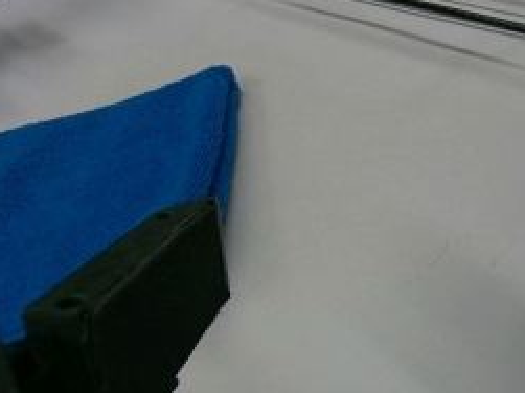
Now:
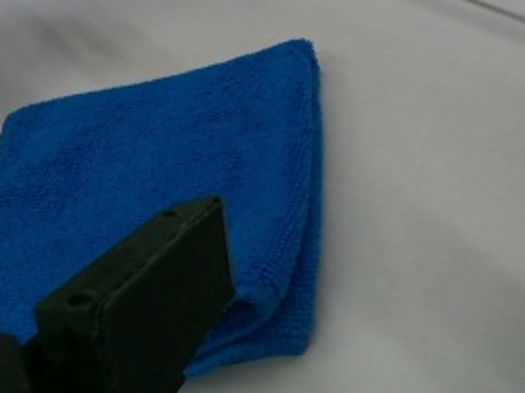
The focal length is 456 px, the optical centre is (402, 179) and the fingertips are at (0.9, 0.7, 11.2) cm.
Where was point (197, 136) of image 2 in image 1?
[129, 151]
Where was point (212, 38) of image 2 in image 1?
[152, 72]
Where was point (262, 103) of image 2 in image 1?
[183, 118]
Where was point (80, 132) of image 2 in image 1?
[28, 155]
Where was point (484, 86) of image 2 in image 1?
[374, 92]
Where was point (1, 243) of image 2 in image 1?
out of view
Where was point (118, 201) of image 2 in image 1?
[56, 208]
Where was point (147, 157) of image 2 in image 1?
[84, 171]
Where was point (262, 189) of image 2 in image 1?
[175, 186]
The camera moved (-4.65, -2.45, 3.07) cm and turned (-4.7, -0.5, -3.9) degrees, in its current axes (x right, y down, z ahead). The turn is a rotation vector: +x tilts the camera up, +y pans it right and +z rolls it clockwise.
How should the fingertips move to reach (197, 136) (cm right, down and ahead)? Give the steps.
Same point in image 1: (129, 151)
Lens distortion: small
With the camera's turn undone = (129, 151) rotated by (4.7, 0.5, 3.9) degrees = (135, 95)
Shift in x = 135 − 197 = -62 px
Pixels from centre = 135 − 402 = -267 px
Depth = (focal length × move right − pixels from centre × move ahead) ÷ shift = (456 × (-4.65) − (-267) × 3.07) ÷ (-62) = (-2120.4 − (-819.69)) ÷ (-62) = -1300.71 ÷ (-62) = 21.0 cm
Right of the camera = (x − centre x) × depth ÷ focal length = (197 − 402) × 21.0 ÷ 456 = -9.4 cm
Down from the camera = (y − centre y) × depth ÷ focal length = (136 − 179) × 21.0 ÷ 456 = -2.0 cm
Offset = (right, down, depth) − fingertips = (-9.4, -2.0, 21.0) − (0.9, 0.7, 11.2) = (-10.3, -2.7, 9.8) cm
Is that point where the fingertips would close? no
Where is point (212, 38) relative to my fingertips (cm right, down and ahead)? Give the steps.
Same point in image 1: (152, 72)
Lens distortion: small
With the camera's turn undone = (152, 72) rotated by (4.7, 0.5, 3.9) degrees = (160, 15)
Shift in x = 160 − 212 = -52 px
Pixels from centre = 160 − 402 = -242 px
Depth = (focal length × move right − pixels from centre × move ahead) ÷ shift = (456 × (-4.65) − (-242) × 3.07) ÷ (-52) = (-2120.4 − (-742.94)) ÷ (-52) = -1377.46 ÷ (-52) = 26.5 cm
Right of the camera = (x − centre x) × depth ÷ focal length = (212 − 402) × 26.5 ÷ 456 = -11.0 cm
Down from the camera = (y − centre y) × depth ÷ focal length = (38 − 179) × 26.5 ÷ 456 = -8.2 cm
Offset = (right, down, depth) − fingertips = (-11.0, -8.2, 26.5) − (0.9, 0.7, 11.2) = (-11.9, -8.9, 15.3) cm
Is that point where the fingertips would close? no
